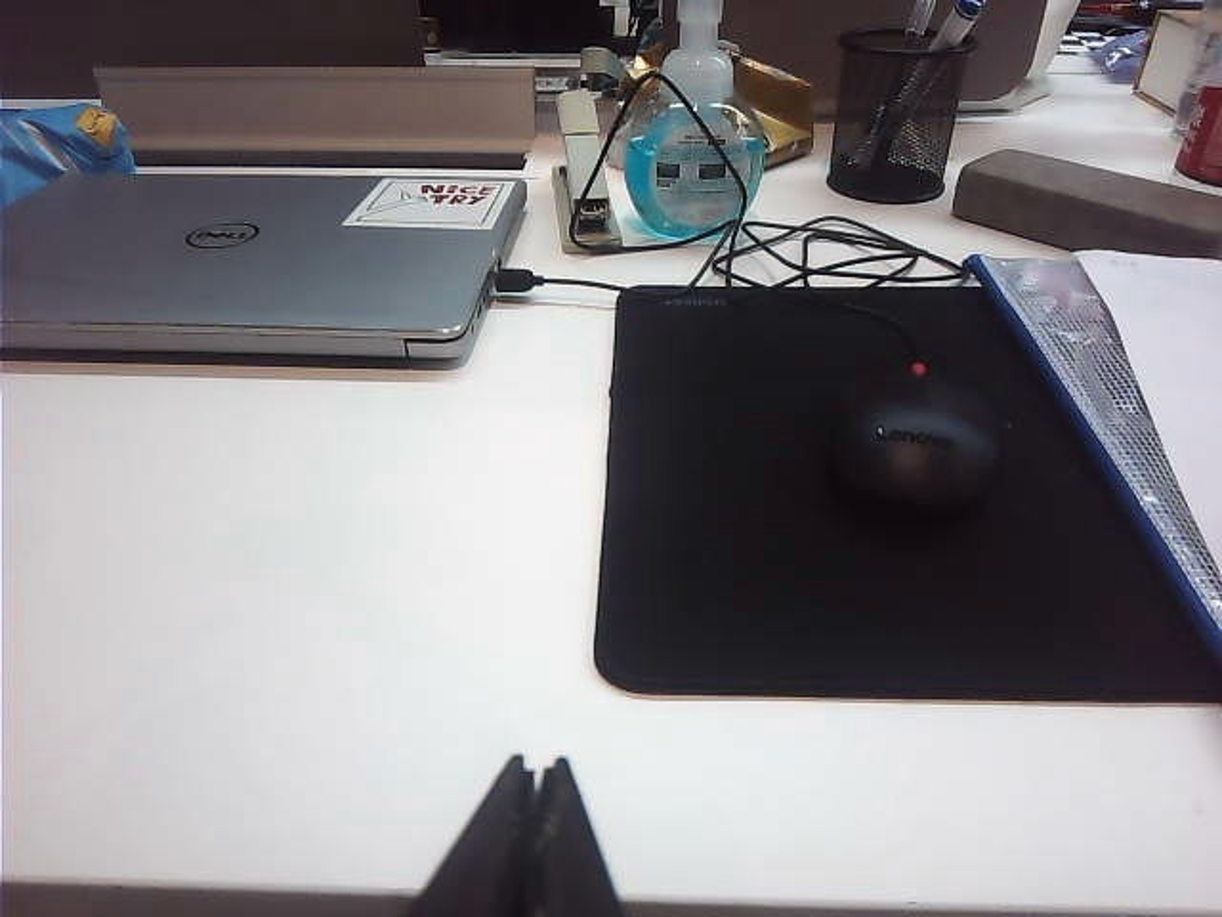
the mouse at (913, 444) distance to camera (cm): 32
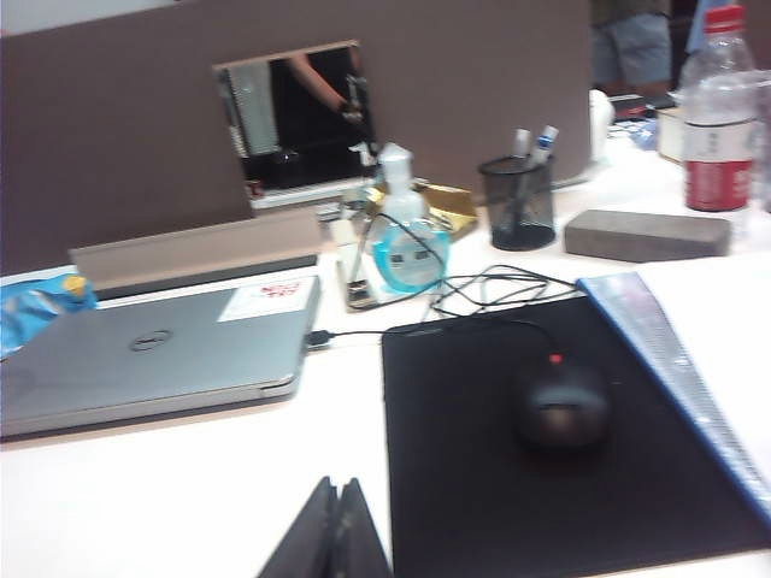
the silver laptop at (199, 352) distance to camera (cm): 52
